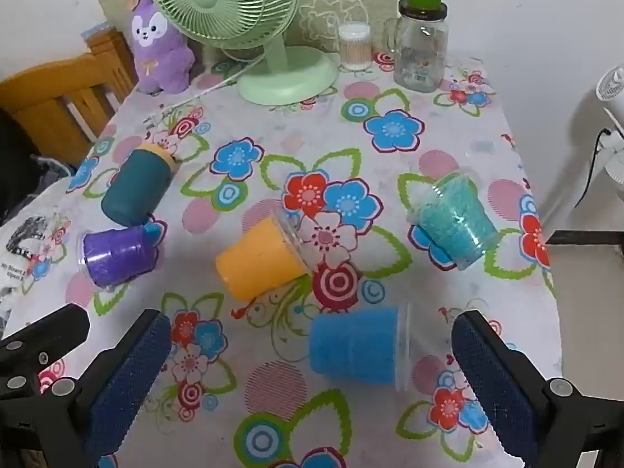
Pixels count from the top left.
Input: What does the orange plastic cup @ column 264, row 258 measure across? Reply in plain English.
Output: Around 59 mm, I'd say.
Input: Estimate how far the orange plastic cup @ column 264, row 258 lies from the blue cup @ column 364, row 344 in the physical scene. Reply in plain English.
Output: approx 120 mm
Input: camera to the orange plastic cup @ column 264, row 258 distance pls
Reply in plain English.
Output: Roughly 311 mm from the viewpoint.
